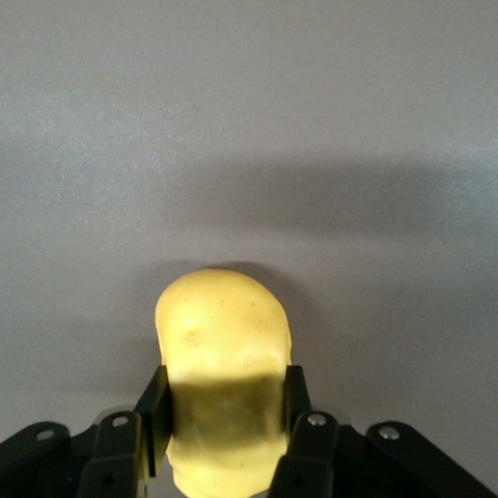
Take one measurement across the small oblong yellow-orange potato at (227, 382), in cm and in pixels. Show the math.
Real size ≈ 4.0 cm
Edges: (170, 388), (284, 378)
Size in the image = √((284 − 170)² + (388 − 378)²) = 114 px
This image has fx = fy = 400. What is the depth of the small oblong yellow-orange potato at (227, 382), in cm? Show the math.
Depth = focal length × real size ÷ size in the image = 400 × 4.0 ÷ 114 = 14.0 cm
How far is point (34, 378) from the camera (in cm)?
18.1
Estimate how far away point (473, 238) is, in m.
0.168
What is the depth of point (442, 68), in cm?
15.6
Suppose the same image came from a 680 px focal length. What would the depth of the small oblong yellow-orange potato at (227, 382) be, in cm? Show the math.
Depth = focal length × real size ÷ size in the image = 680 × 4.0 ÷ 114 = 23.9 cm
